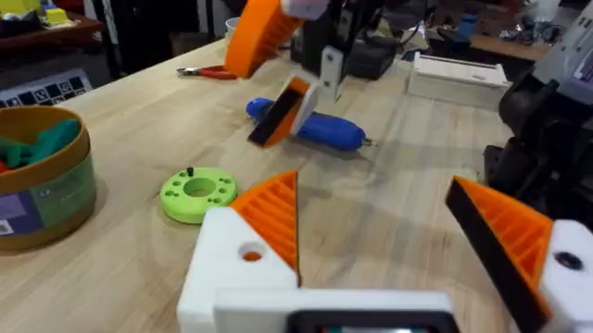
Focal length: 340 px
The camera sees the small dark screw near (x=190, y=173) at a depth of 417 millimetres.
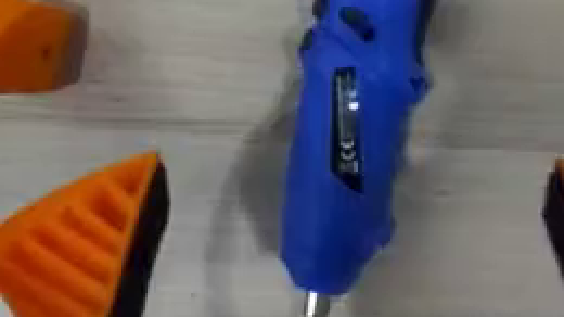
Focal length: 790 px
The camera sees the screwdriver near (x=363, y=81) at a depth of 320 millimetres.
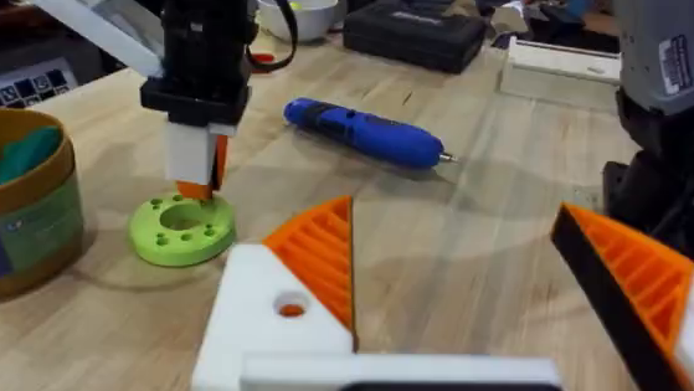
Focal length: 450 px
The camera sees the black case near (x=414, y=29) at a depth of 778 millimetres.
